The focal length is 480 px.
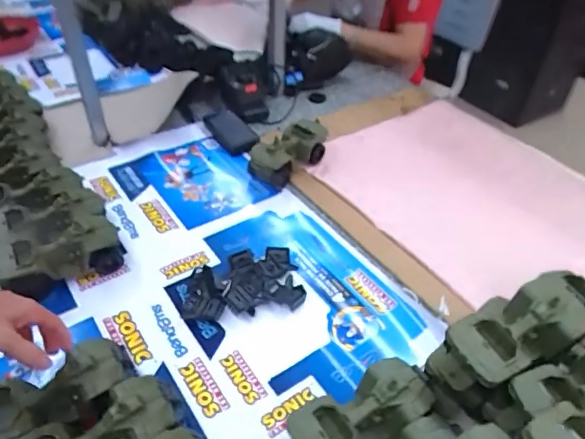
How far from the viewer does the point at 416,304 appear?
72.5cm

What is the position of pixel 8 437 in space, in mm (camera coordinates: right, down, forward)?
(-299, 229, 500)

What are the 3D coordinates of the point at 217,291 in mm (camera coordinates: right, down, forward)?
(-110, 106, 702)

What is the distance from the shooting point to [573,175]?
0.968 meters

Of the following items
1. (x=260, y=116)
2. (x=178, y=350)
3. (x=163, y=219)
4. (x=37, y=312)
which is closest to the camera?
(x=37, y=312)

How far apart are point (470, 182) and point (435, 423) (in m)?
0.721

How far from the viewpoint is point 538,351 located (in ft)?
1.840

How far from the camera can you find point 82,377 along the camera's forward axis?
54.0 cm

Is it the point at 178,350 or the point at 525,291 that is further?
the point at 178,350

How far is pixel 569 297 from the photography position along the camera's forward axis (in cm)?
57.3

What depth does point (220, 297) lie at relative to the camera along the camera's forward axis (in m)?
0.703

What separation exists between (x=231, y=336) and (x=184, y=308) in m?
0.084

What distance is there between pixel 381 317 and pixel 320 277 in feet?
0.393

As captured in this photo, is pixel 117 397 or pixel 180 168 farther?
pixel 180 168

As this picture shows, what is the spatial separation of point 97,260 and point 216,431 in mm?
318

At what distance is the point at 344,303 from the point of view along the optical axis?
0.741m

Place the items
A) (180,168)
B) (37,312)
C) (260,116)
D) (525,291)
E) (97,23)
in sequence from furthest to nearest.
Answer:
(97,23)
(260,116)
(180,168)
(525,291)
(37,312)

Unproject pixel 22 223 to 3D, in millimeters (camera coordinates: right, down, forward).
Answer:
(-422, 5, 745)

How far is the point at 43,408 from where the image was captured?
55.5cm

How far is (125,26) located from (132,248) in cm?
90.4

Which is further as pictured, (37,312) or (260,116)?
(260,116)

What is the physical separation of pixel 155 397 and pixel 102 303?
9.10 inches

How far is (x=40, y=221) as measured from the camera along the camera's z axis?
0.763 metres
